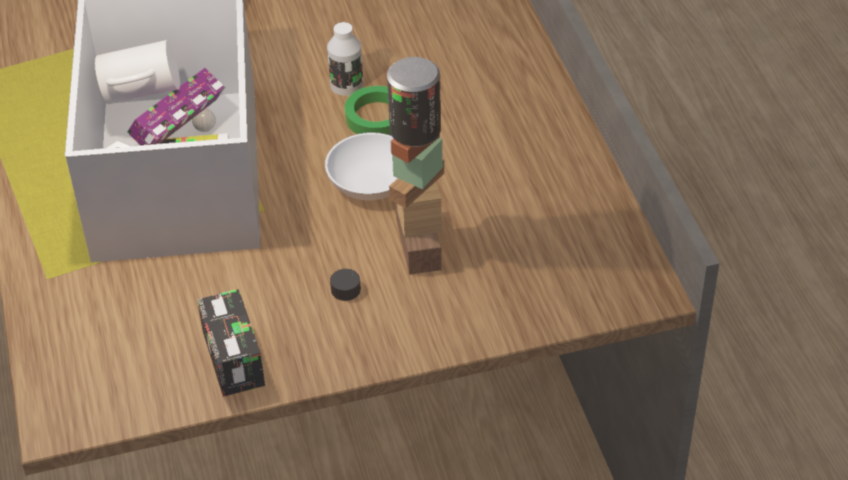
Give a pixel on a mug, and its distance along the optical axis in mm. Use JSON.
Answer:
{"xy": [137, 72], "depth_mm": 2536}

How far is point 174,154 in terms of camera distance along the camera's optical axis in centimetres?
233.5

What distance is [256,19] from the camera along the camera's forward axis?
9.492ft

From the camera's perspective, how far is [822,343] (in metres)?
3.253

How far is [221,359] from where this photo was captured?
223.7cm

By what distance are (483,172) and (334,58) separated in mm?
325

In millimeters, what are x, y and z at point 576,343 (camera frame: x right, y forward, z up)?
(222, 2354, -151)

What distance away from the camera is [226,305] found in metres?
2.308

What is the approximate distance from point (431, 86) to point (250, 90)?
47.2 cm

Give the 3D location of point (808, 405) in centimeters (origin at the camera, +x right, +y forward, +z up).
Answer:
(74.8, 314.3, -32.2)

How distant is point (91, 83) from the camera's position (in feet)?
8.462

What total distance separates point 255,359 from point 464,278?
1.200ft

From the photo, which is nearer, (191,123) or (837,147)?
(191,123)

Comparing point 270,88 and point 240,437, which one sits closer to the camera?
point 270,88

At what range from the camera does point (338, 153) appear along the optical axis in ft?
8.500

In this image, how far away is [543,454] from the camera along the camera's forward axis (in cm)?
307.2

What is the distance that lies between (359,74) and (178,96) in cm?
32.1

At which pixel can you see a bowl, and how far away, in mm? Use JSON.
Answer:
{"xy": [362, 166], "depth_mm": 2608}

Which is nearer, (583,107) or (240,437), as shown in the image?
(583,107)
